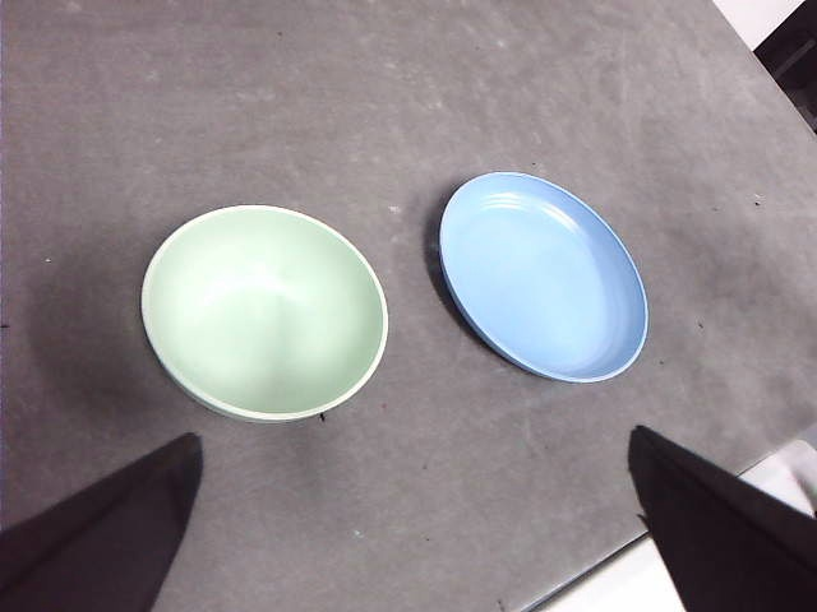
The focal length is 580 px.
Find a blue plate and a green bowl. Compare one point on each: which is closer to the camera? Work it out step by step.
Blue plate: pixel (543, 279), depth: about 49.7 cm
Green bowl: pixel (264, 315), depth: about 38.8 cm
Compare the depths: 38.8 < 49.7
Closer to the camera: green bowl
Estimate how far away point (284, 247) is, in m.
0.380
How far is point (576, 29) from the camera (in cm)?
74.2
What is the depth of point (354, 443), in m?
0.368
